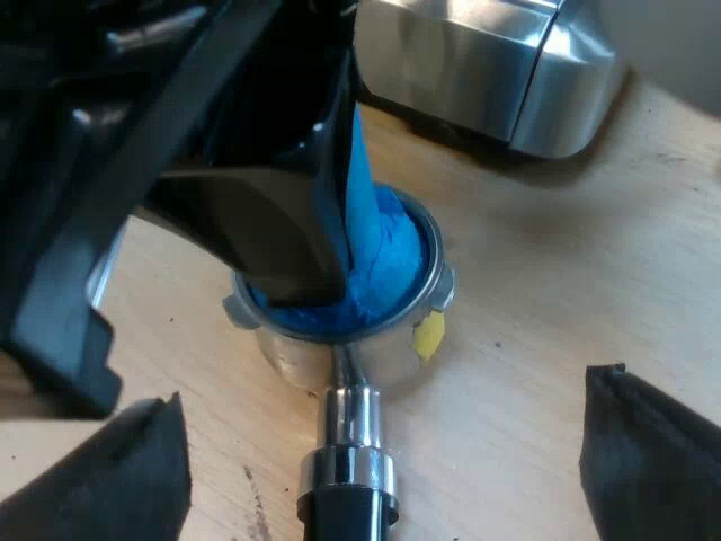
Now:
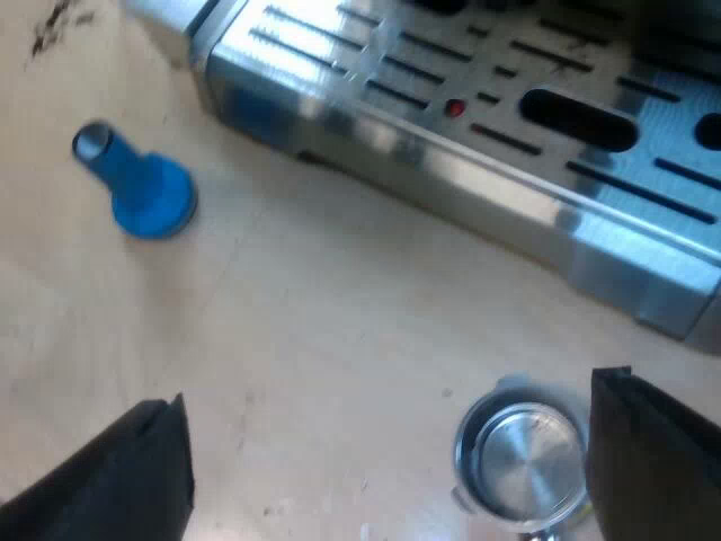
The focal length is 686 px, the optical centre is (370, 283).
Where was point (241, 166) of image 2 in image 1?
out of view
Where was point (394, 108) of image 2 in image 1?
out of view
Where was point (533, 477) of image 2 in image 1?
hidden
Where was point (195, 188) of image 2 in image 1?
out of view
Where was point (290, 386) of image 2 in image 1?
out of view
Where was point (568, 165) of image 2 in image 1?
out of view
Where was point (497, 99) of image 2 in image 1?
out of view
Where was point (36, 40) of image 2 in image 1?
out of view
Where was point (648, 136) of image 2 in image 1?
out of view
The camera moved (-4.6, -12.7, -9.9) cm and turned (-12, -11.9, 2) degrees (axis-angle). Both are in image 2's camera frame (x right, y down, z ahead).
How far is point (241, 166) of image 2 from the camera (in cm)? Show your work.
Match in image 1: out of view, so can't triangulate
Estimated depth: about 42.3 cm
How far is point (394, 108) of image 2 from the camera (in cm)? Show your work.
Match in image 1: out of view, so can't triangulate
Estimated depth: about 34.4 cm
